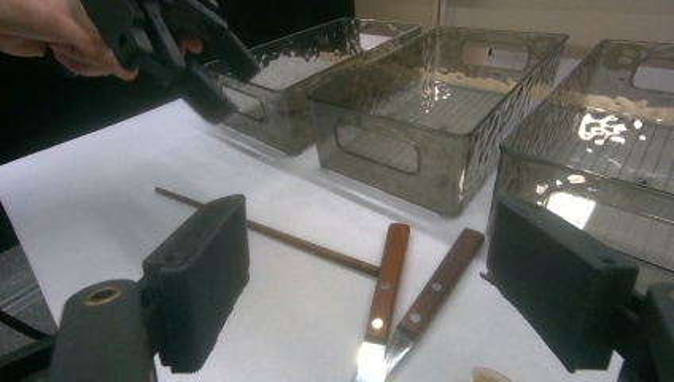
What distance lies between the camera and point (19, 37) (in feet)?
0.79

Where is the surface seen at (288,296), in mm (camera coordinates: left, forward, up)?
(33, 235, -72)

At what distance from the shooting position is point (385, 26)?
1.664ft

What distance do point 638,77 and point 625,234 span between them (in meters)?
0.21

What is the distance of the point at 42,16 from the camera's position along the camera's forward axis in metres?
0.23

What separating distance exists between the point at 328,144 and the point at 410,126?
98 mm

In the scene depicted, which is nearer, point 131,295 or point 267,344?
point 131,295

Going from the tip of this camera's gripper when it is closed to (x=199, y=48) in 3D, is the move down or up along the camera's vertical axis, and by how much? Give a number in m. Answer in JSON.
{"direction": "up", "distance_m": 0.124}

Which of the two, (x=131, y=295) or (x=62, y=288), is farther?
(x=62, y=288)

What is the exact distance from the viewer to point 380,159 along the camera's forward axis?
305mm

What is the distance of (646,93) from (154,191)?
1.690 feet

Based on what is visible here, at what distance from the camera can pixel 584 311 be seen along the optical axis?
0.07 metres

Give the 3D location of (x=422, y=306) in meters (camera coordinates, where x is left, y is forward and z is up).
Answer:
(-0.052, 0.208, -0.069)

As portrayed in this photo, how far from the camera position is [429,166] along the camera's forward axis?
0.848 ft

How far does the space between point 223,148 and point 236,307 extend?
0.23 meters

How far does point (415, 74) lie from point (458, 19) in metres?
0.53

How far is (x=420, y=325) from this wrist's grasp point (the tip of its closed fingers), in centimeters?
11.9

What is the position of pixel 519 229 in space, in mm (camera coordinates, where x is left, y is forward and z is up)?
(-45, 85, -10)

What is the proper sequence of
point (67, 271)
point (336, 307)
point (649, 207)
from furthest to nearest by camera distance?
point (67, 271) → point (336, 307) → point (649, 207)

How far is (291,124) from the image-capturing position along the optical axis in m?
0.36

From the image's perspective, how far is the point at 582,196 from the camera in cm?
19.3

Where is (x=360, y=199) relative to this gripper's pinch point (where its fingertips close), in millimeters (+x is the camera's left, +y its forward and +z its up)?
(-12, 197, -1)

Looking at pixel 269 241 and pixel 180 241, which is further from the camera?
pixel 269 241

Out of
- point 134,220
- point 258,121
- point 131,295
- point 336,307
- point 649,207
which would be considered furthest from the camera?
point 258,121

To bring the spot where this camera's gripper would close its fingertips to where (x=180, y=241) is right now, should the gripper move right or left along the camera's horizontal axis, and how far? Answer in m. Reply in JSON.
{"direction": "left", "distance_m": 0.042}

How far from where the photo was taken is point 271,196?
328mm

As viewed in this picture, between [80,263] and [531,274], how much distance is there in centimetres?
33.0
